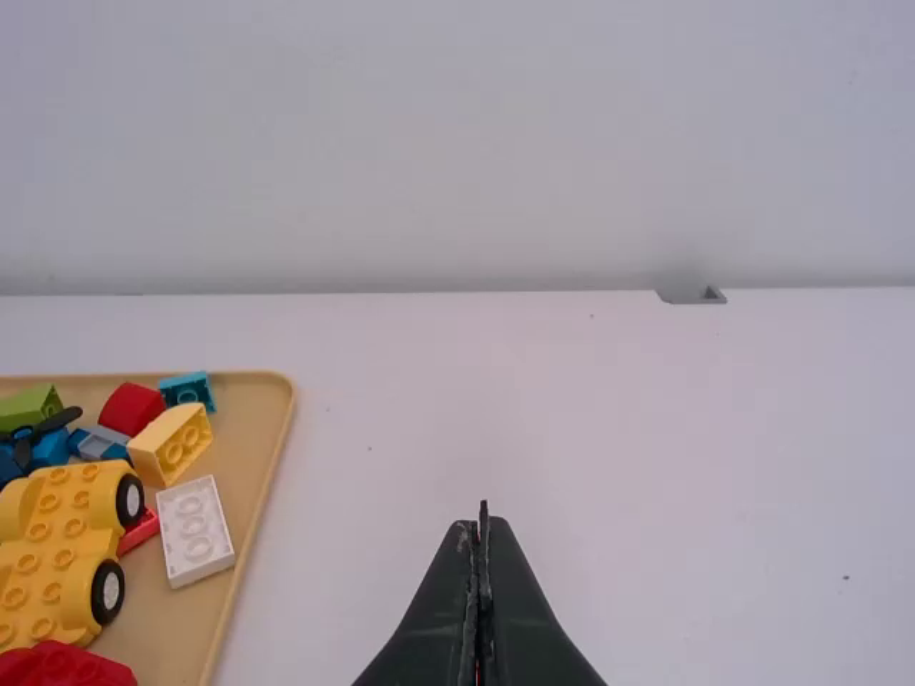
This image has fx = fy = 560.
Which way should the gripper drift, left or right, to bump into the yellow brick at <173, 445>?
left
If this image were spun half a turn, would the gripper appear right of the yellow brick at <173, 445>?
no
From the camera's view, is it false that the white brick at <195, 530> is to the left of the gripper?
no
